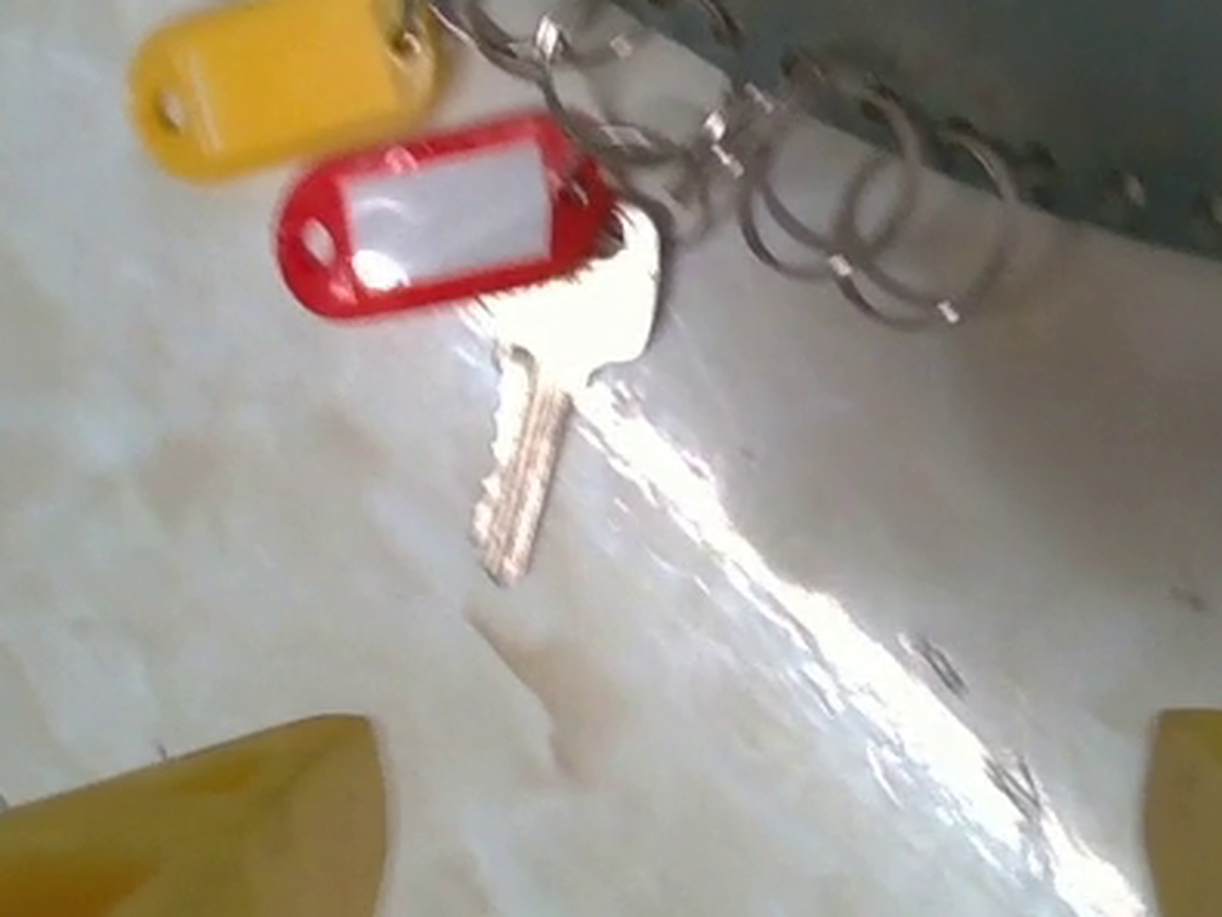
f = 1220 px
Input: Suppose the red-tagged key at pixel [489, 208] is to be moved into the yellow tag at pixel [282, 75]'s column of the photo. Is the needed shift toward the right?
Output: no
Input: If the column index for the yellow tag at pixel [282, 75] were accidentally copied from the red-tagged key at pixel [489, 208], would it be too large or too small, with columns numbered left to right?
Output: too large
